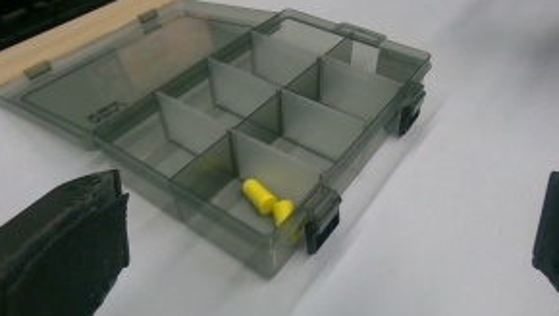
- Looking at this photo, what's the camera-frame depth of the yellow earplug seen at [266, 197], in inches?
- Roughly 9.6 in.
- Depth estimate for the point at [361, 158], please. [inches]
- Its depth is about 10.2 in.
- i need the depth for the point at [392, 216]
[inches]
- Close to 9.9 in.
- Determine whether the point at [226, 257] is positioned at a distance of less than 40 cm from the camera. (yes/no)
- Yes.
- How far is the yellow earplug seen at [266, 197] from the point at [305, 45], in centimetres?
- Around 16.6 cm, point to point.
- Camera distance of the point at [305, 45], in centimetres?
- Approximately 35.6 cm.
